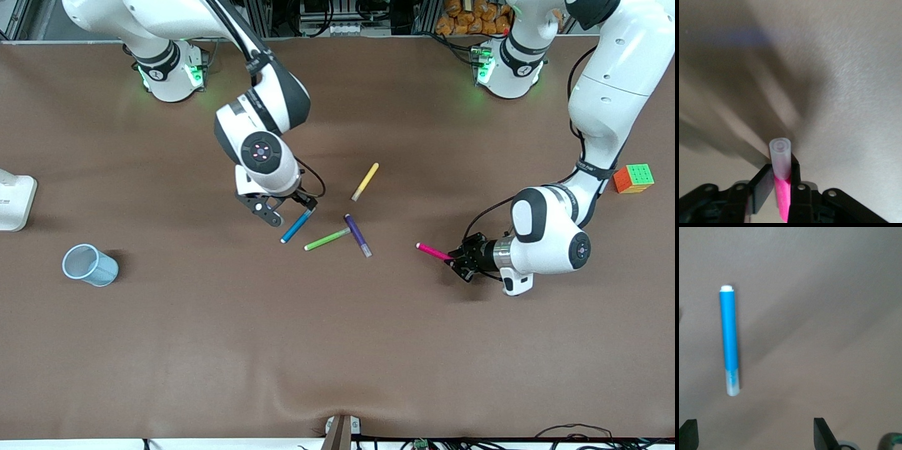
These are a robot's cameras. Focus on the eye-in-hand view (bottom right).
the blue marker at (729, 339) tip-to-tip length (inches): 5
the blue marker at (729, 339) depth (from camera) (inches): 9
